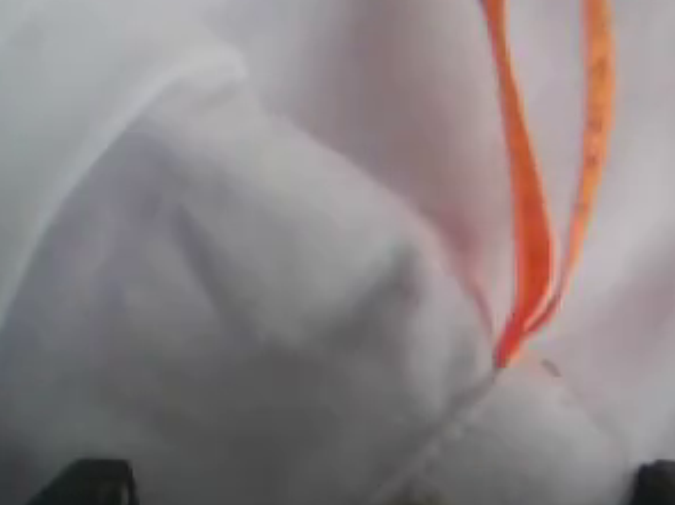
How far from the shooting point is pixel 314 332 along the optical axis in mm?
118

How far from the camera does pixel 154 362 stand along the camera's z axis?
0.120 m

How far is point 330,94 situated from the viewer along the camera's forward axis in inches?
5.39

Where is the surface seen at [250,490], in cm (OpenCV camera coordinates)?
(-0.9, 2.5, 11.8)

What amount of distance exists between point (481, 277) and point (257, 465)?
3.5cm

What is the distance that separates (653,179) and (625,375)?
0.024 meters

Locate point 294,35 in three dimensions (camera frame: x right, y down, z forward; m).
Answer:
(-0.005, -0.027, 0.138)

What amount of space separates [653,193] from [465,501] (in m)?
0.047

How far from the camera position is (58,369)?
12.0cm

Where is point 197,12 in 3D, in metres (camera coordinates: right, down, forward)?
(-0.017, -0.029, 0.136)

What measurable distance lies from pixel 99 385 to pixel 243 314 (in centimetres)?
1.7

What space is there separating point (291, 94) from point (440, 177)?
2.1 centimetres

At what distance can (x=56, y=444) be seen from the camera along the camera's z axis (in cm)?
12.0

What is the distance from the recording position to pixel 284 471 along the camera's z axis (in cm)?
11.7

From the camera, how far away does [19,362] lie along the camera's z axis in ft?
0.392

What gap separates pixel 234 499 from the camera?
0.118 metres

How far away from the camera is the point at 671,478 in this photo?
11.1 cm

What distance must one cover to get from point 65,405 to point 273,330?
0.023 metres
